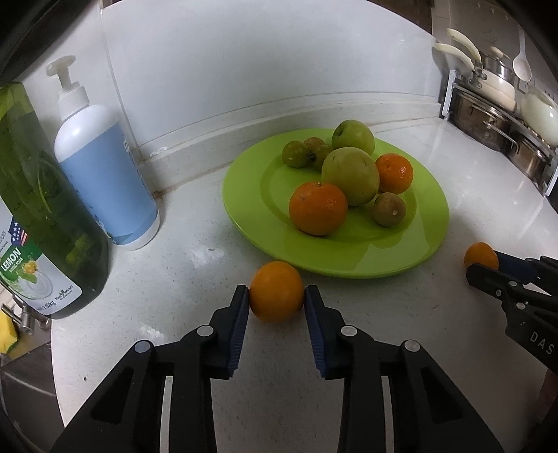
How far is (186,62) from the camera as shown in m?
0.153

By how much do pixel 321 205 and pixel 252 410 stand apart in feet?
0.442

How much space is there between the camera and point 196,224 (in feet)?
0.617

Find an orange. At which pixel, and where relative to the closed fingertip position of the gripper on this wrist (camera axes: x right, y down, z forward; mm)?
(276,291), offset (0, -6, -22)

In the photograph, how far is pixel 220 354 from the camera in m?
0.069

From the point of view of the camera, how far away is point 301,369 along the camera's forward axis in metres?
0.105

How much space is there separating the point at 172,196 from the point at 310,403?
235 mm

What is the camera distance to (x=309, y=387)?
0.320 ft

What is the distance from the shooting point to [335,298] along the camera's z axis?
13.3cm

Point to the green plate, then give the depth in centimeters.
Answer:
(244, 223), 15.5 centimeters

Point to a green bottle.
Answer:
[38, 216]

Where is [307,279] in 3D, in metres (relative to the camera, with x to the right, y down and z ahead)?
(0.021, 0.029, 0.144)

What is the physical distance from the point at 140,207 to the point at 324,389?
0.622 ft

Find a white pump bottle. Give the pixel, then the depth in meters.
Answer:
(105,174), 0.113 meters

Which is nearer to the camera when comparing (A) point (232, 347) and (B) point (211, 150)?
(A) point (232, 347)

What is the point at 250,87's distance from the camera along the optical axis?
0.210 metres

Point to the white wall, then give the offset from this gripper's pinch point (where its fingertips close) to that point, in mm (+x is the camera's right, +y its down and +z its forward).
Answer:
(244,63), offset (-36, -233, 53)

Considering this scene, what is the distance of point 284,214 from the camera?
174 millimetres

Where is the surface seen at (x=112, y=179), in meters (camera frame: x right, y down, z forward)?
(-0.121, -0.043, 0.120)

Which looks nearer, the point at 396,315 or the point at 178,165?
the point at 396,315

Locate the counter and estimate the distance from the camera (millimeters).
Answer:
(174, 265), 159 millimeters

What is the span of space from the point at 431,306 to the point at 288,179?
0.568ft

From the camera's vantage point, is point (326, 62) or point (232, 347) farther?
point (326, 62)
